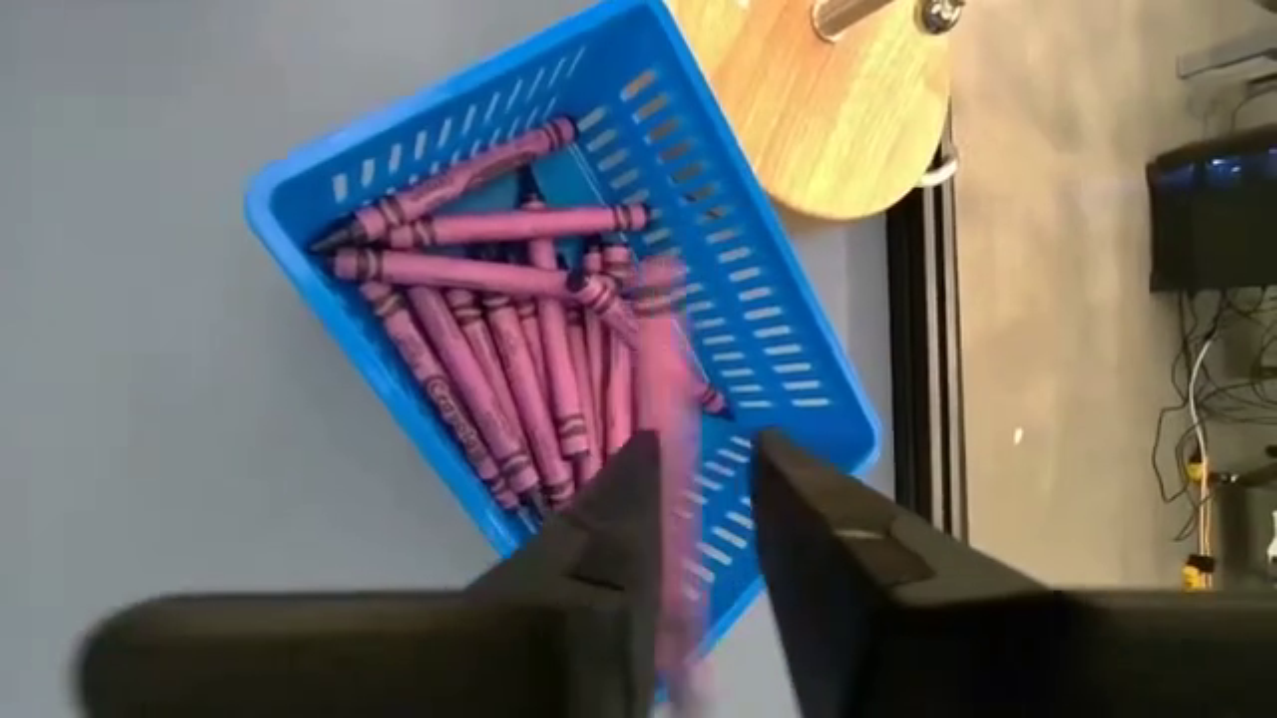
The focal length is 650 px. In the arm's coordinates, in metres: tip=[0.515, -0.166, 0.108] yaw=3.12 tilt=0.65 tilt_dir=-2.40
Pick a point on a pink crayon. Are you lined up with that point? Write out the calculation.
Pink crayon: at (515, 465)
Spot straight below the gripper: (522, 440)
Error right in the picture ≈ -0.002 m
Error up in the picture ≈ -0.007 m
Picture right, in the arm's axes = (cos(yaw), sin(yaw)) = (cos(3.12), sin(3.12)) = (-1.000, 0.022)
Picture up, in the arm's axes = (-sin(yaw), cos(yaw)) = (-0.022, -1.000)
Move = error right * picture right + error up * picture up = -0.002 * (-1.000, 0.022) + (-0.007) * (-0.022, -1.000) = (0.002, 0.007) m
Goal = tip + move = (0.515, -0.166) + (0.002, 0.007) = (0.517, -0.159) m
Distance to move = sqrt(0.002^2 + 0.007^2) = 0.007 m
Lined up (within 0.02 m)? 0.007 < 0.02, so yes
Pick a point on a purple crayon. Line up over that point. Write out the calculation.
Purple crayon: at (402, 208)
Spot straight below the gripper: (522, 440)
Error right in the picture ≈ -0.037 m
Error up in the picture ≈ 0.060 m
Picture right, in the arm's axes = (cos(yaw), sin(yaw)) = (cos(3.12), sin(3.12)) = (-1.000, 0.022)
Picture up, in the arm's axes = (-sin(yaw), cos(yaw)) = (-0.022, -1.000)
Move = error right * picture right + error up * picture up = -0.037 * (-1.000, 0.022) + 0.060 * (-0.022, -1.000) = (0.036, -0.061) m
Goal = tip + move = (0.515, -0.166) + (0.036, -0.061) = (0.551, -0.227) m
Distance to move = sqrt(0.036^2 + (-0.061)^2) = 0.071 m
Lined up before moving (within 0.02 m)? 0.071 >= 0.02, so no
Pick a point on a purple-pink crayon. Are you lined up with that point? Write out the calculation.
Purple-pink crayon: at (529, 222)
Spot straight below the gripper: (522, 440)
Error right in the picture ≈ -0.001 m
Error up in the picture ≈ 0.063 m
Picture right, in the arm's axes = (cos(yaw), sin(yaw)) = (cos(3.12), sin(3.12)) = (-1.000, 0.022)
Picture up, in the arm's axes = (-sin(yaw), cos(yaw)) = (-0.022, -1.000)
Move = error right * picture right + error up * picture up = -0.001 * (-1.000, 0.022) + 0.063 * (-0.022, -1.000) = (0.000, -0.063) m
Goal = tip + move = (0.515, -0.166) + (0.000, -0.063) = (0.515, -0.229) m
Distance to move = sqrt(0.000^2 + (-0.063)^2) = 0.063 m
Lined up (within 0.02 m)? 0.063 >= 0.02, so no
